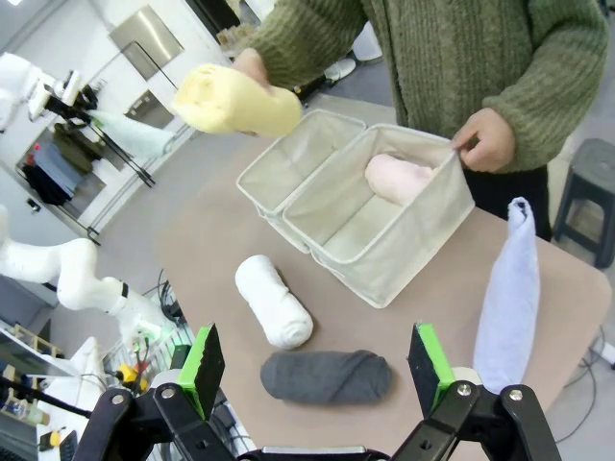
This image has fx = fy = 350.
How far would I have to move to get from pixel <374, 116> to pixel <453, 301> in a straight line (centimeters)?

Approximately 223.5 centimeters.

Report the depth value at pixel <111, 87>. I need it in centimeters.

Approximately 342.7 centimeters.

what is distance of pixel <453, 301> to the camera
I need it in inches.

Approximately 20.9 inches.

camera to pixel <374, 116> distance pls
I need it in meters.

Approximately 2.502 meters.

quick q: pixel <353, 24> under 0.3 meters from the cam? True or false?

False.

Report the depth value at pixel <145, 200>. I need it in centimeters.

Approximately 381.9 centimeters.

